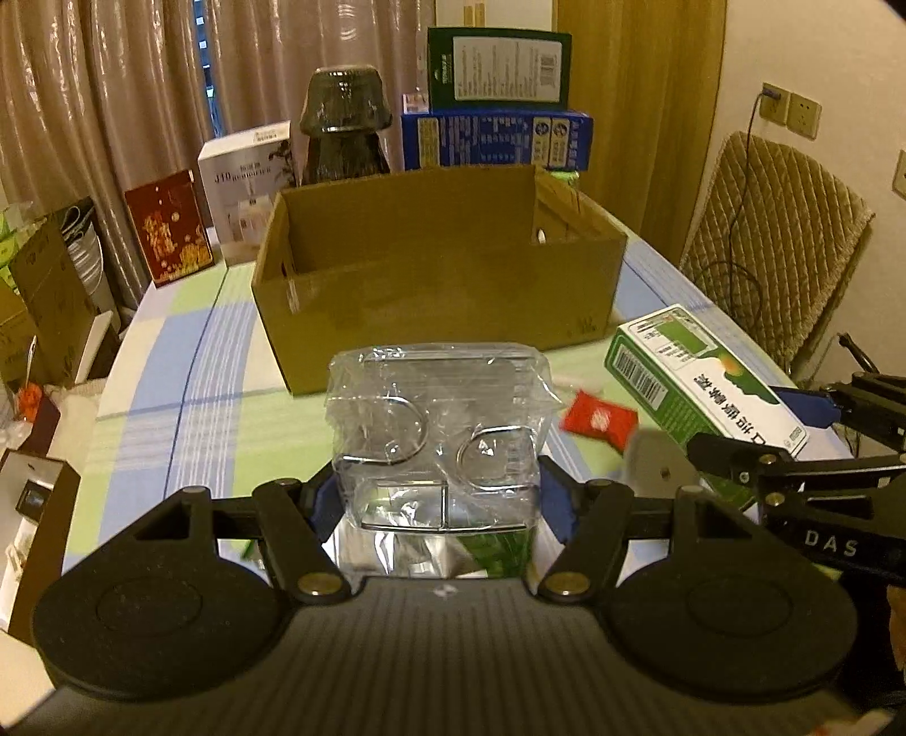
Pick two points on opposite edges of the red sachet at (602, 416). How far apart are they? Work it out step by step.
Actual size ≈ 3.6 cm
Edges: (593, 439), (608, 401)
Size in pixels = √((608 − 593)² + (439 − 401)²) = 41 px
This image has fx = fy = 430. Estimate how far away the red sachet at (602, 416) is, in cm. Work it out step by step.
Depth = focal length × actual size / size in pixels = 430 × 3.6 / 41 = 37.8 cm
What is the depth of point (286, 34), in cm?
101.7
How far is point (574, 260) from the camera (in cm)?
36.3
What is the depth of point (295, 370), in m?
0.374
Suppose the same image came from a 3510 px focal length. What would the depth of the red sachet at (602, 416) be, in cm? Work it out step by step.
Depth = focal length × actual size / size in pixels = 3510 × 3.6 / 41 = 308.2 cm
